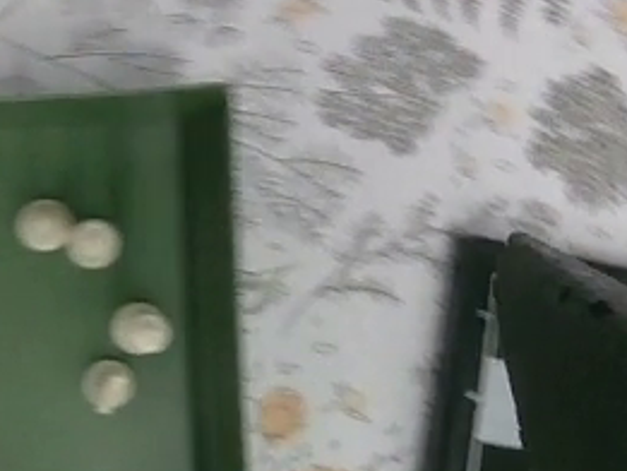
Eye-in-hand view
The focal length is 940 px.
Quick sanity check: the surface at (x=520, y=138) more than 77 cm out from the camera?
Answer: no
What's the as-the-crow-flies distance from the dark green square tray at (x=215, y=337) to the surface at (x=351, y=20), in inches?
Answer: 5.7 in
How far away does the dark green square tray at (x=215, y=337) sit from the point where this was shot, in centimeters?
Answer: 36.4 cm
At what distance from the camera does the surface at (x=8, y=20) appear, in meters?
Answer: 0.358 m
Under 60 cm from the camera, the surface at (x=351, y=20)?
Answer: yes
